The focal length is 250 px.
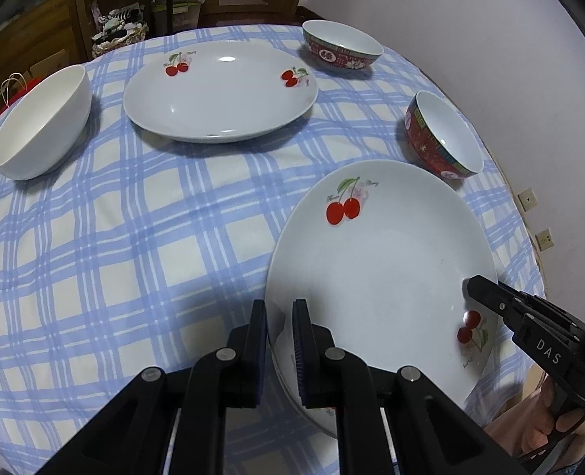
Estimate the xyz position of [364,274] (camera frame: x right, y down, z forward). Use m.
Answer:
(0.049, 0.024, 0.159)

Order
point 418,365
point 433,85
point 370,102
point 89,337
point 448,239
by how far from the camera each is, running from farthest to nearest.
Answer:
1. point 433,85
2. point 370,102
3. point 448,239
4. point 418,365
5. point 89,337

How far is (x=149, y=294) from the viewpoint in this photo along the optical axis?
13.7cm

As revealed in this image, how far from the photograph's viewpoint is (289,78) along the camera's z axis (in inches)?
8.87

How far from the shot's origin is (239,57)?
227 mm

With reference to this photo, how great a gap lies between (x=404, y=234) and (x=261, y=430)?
174mm

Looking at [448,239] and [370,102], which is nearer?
[448,239]

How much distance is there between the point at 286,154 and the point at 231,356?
158mm

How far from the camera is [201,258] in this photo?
0.153 meters

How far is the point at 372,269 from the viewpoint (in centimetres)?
16.1

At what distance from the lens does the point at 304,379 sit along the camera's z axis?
0.068 meters

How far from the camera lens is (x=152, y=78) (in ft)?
0.606

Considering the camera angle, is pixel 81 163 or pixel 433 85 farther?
pixel 433 85

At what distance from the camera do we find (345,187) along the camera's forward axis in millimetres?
152

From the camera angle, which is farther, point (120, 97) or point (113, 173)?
point (120, 97)

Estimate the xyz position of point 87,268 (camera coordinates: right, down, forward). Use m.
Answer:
(-0.145, 0.021, 0.128)

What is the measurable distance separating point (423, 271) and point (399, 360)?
6.9 cm

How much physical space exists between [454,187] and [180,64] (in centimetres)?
34.8

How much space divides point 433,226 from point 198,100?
24.0 centimetres

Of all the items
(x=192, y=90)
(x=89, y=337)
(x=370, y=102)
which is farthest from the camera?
(x=370, y=102)

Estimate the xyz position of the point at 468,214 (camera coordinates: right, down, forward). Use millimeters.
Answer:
(142, -20, 159)

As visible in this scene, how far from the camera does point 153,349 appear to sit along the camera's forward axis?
12.4cm

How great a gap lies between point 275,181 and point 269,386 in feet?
0.470
